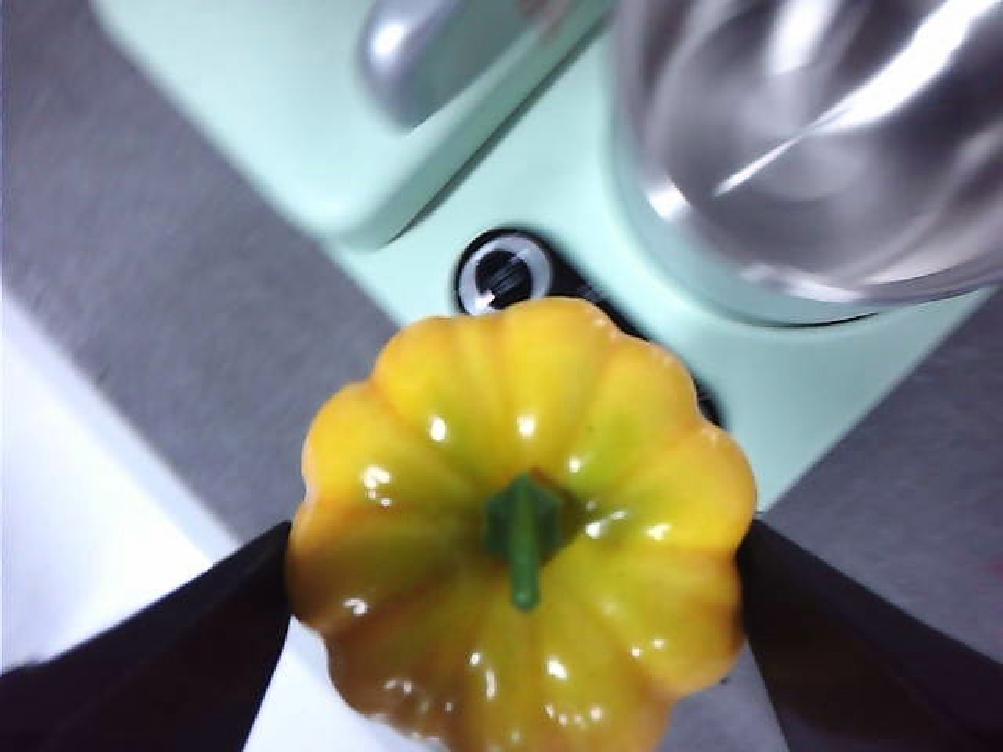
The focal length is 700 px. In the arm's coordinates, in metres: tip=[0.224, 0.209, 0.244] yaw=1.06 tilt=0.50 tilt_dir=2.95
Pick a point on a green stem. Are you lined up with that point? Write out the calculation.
Green stem: at (525, 538)
Spot straight below the gripper: (519, 543)
Gap right in the image: about 0.005 m
Gap up in the image: about 0.004 m
Image right, in the arm's axes = (cos(yaw), sin(yaw)) = (cos(1.06), sin(1.06)) = (0.489, 0.872)
Image up, in the arm's axes = (-sin(yaw), cos(yaw)) = (-0.872, 0.489)
Move = gap right * image right + gap up * image up = 0.005 * (0.489, 0.872) + 0.004 * (-0.872, 0.489) = (-0.001, 0.006) m
Target = tip + move = (0.224, 0.209) + (-0.001, 0.006) = (0.223, 0.215) m
Length of the move = sqrt((-0.001)^2 + 0.006^2) = 0.006 m
Lined up (within 0.02 m)? 0.006 < 0.02, so yes
